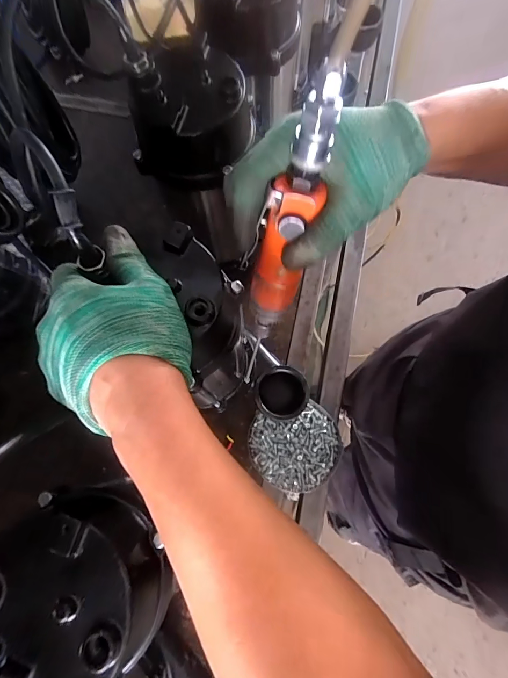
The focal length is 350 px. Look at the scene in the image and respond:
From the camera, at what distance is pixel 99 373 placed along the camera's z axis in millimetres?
211

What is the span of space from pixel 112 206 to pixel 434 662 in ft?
5.277

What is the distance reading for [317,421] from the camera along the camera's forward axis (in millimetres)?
545

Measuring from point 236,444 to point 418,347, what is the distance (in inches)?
12.43

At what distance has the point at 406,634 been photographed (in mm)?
1169

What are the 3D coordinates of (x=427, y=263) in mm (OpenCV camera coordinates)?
(766, -334, 1562)

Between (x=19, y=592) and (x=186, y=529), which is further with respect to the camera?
(x=19, y=592)

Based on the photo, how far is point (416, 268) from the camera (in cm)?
157.3

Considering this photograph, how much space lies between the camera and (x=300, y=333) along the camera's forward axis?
61.0 cm

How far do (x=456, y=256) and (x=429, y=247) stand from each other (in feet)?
0.557

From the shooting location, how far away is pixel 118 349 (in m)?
0.206

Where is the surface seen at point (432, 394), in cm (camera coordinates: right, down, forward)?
(14.7, 4.6, 29.2)

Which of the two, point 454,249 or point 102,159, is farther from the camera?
point 454,249

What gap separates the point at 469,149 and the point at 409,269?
4.658 ft

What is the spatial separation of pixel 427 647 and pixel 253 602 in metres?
1.424

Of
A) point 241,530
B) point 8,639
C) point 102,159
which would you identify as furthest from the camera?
point 102,159

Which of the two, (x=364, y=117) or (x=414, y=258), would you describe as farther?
(x=414, y=258)

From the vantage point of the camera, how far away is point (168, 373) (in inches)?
8.40

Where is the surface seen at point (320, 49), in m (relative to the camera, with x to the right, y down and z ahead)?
(0.141, -0.618, 0.753)

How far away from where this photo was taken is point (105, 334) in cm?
21.0

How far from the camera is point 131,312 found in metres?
0.217

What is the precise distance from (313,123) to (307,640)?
26.4 centimetres

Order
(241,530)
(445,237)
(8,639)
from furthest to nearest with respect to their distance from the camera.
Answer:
(445,237)
(8,639)
(241,530)
